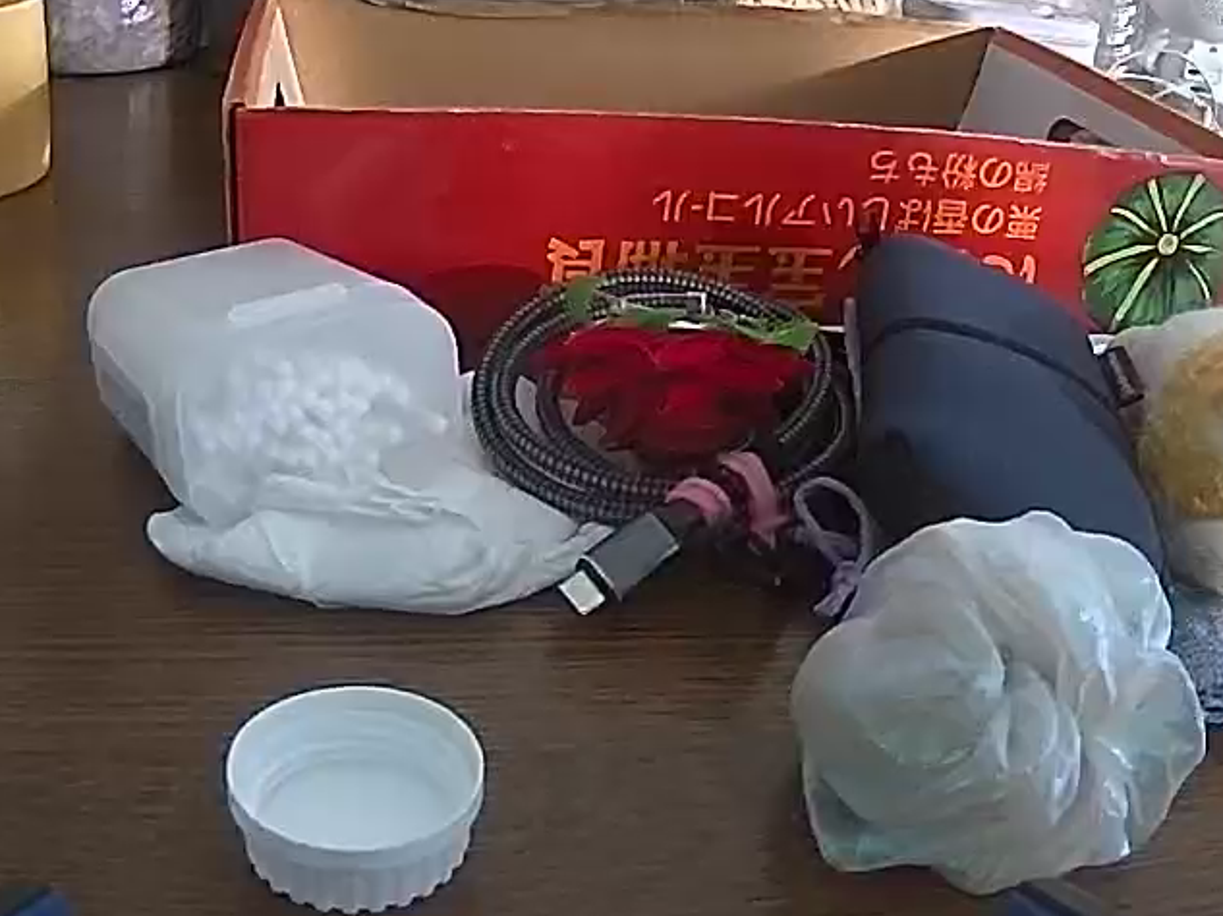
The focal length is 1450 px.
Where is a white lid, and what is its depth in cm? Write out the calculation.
Location: (358, 772)
Edge pixels: (227, 799), (483, 799)
Size in pixels = 483 - 227 = 256 px
Physical size ≈ 4.1 cm
Depth = focal length × physical size / size in pixels = 1450 × 4.1 / 256 = 23.2 cm
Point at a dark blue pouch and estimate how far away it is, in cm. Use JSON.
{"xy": [1001, 400], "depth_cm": 30.3}
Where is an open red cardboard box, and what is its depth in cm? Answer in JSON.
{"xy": [740, 198], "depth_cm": 40.3}
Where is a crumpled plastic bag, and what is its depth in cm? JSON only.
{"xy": [992, 710], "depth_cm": 21.1}
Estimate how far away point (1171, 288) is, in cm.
43.9
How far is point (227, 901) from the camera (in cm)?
22.3
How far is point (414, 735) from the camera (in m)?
0.239
